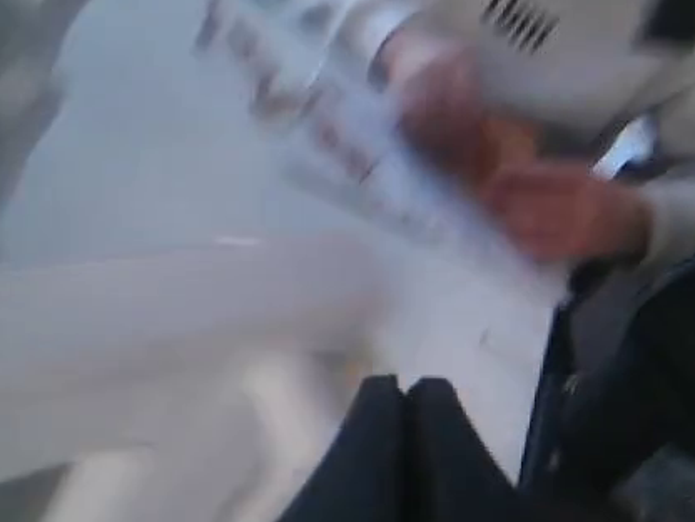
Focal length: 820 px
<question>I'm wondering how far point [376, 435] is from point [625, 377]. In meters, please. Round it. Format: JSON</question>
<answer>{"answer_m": 0.48}</answer>
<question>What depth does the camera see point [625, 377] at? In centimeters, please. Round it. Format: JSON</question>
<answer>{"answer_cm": 54}</answer>
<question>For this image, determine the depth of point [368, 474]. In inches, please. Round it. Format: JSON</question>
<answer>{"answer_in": 4}</answer>
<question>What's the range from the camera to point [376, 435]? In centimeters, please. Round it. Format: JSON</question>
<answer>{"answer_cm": 10}</answer>
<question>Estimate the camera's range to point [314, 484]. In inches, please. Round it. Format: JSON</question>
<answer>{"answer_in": 3}</answer>
